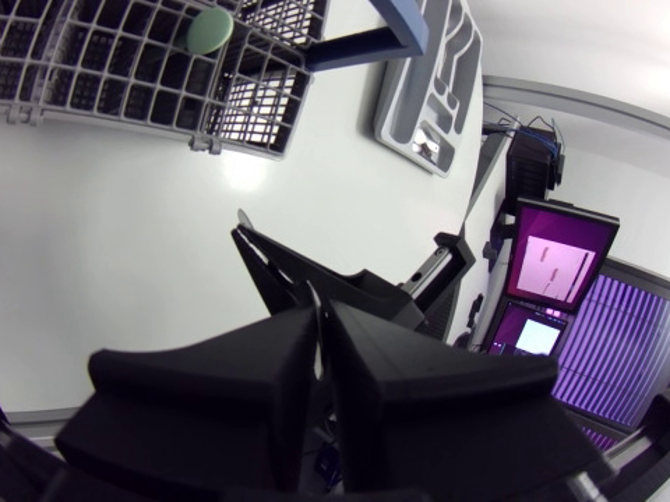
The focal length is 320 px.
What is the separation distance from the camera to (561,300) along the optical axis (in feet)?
4.248

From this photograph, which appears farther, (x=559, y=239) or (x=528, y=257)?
(x=528, y=257)

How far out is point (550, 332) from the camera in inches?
55.61

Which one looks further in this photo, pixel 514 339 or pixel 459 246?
pixel 514 339

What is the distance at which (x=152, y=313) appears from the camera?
0.277 meters

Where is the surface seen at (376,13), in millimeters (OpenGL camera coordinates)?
(65, 347, -366)

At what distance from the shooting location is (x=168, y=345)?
300 mm

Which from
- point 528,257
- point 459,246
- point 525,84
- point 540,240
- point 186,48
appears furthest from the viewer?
point 528,257

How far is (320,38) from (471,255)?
6.70 inches

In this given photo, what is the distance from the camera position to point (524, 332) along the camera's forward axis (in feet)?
4.954

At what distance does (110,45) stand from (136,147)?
0.138 metres

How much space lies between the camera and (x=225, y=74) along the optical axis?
0.500 feet

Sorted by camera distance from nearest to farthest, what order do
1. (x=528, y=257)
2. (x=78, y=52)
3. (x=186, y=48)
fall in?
1. (x=78, y=52)
2. (x=186, y=48)
3. (x=528, y=257)

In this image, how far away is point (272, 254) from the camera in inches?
5.06

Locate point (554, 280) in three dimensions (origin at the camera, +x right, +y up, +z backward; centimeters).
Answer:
(103.8, -16.1, -123.2)

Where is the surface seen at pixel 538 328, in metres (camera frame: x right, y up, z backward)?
(1.119, -0.446, -1.452)

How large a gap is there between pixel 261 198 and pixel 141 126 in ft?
0.709

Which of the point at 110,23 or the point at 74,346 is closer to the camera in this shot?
the point at 110,23

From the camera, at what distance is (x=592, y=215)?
874 mm

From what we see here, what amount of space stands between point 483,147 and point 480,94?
20.07 inches

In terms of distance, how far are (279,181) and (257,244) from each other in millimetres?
236

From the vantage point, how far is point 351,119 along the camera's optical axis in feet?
1.318

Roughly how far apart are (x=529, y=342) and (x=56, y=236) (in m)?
1.943
